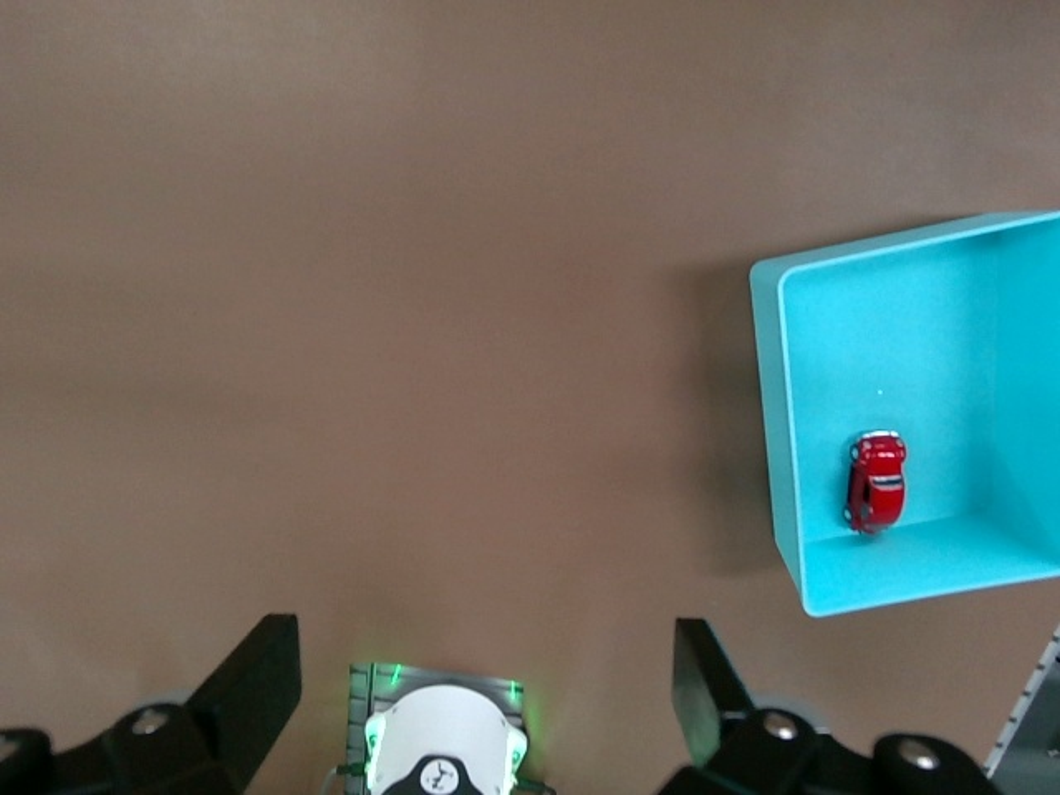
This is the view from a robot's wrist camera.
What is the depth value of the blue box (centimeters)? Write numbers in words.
fifty-nine centimetres
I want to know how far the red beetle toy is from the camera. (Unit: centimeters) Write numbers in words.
sixty-one centimetres
